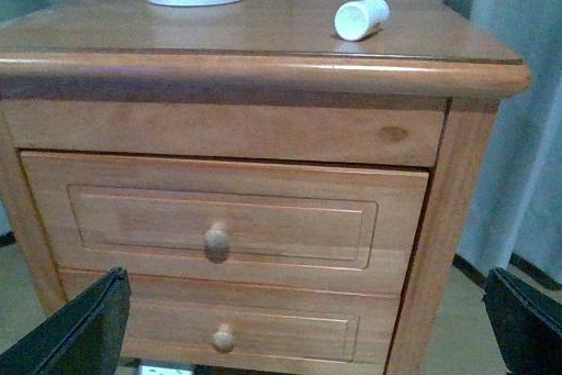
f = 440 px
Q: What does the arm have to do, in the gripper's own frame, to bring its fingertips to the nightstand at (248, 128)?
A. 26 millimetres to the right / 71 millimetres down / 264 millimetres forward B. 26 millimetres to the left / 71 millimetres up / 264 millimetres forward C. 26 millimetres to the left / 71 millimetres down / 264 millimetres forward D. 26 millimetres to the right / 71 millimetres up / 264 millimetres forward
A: C
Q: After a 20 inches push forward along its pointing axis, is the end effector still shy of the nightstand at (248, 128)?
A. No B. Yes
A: A
